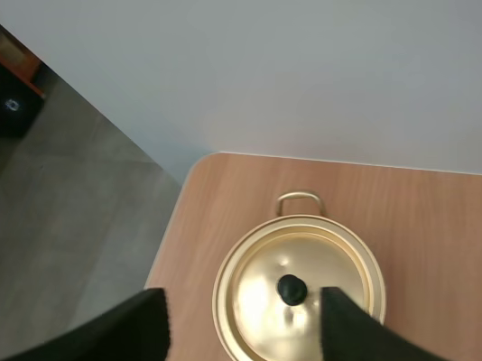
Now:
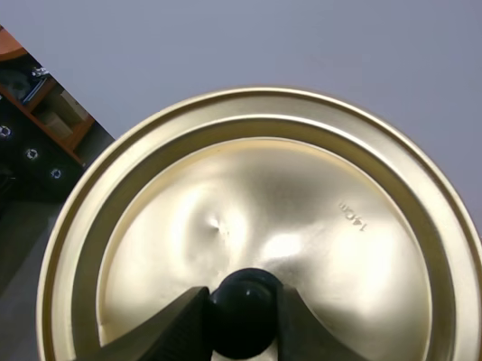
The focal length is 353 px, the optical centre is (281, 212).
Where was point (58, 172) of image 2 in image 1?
[14, 104]
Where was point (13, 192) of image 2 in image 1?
out of view
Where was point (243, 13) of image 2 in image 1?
out of view
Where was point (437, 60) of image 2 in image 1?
out of view
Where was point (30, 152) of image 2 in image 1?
out of view
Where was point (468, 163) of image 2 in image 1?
[428, 86]
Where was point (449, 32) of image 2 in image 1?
out of view
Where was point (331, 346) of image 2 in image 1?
on the gripper
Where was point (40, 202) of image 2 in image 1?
out of view
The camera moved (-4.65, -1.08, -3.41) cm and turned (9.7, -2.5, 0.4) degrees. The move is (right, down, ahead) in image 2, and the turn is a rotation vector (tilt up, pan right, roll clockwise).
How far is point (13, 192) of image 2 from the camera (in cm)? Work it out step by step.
Same point in image 1: out of view, so can't triangulate
Depth by eye ≈ 201.4 cm
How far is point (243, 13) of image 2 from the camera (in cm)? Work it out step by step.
Same point in image 1: out of view, so can't triangulate
Depth by eye ≈ 27.5 cm
